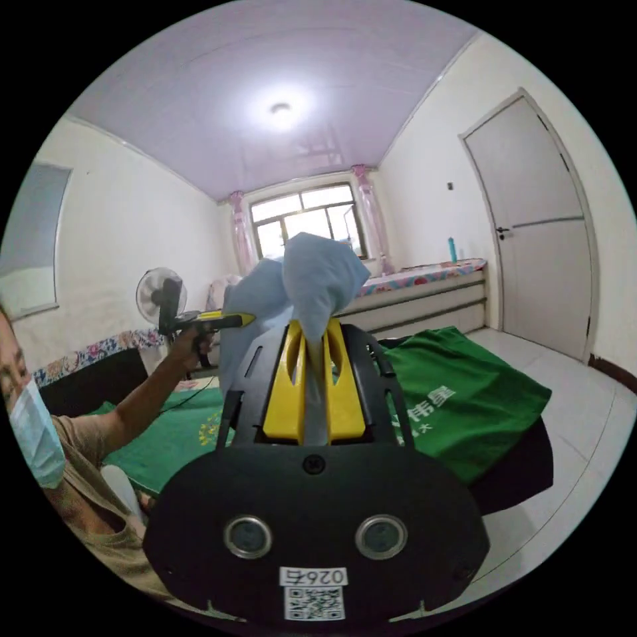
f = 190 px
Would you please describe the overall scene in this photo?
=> A black and yellow gripper is holding a light blue cloth in a room with white walls and a bright ceiling light. A person wearing a face mask is on the left, holding a similar gripper, and green cloths with printing lie in front of them. In the background there are a window with pink curtains, a fan and a closed door.
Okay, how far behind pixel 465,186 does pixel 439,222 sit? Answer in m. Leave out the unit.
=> 0.72
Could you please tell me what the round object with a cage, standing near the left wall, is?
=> An electric fan.
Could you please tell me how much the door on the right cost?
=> Sorry, the photo can't show its price.
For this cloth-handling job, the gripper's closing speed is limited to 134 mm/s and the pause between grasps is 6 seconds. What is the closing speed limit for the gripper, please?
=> 134 mm/s.
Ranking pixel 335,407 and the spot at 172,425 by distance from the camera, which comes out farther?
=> spot at 172,425
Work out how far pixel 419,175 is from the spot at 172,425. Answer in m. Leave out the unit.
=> 3.94
